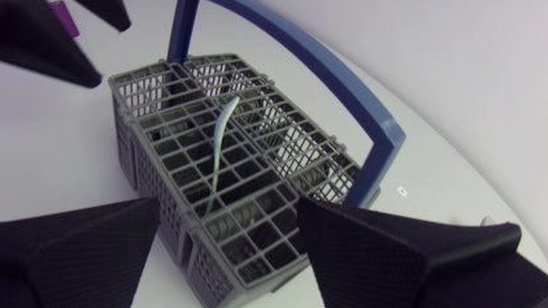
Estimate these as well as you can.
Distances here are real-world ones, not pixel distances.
Determine the distance from pixel (464, 189) to pixel (182, 144).
0.528 m
how far apart pixel (259, 189) and pixel (347, 298)
0.132 m
Depth reading at pixel (259, 189)?
0.206 m
depth from camera for pixel (325, 144)
0.254 m
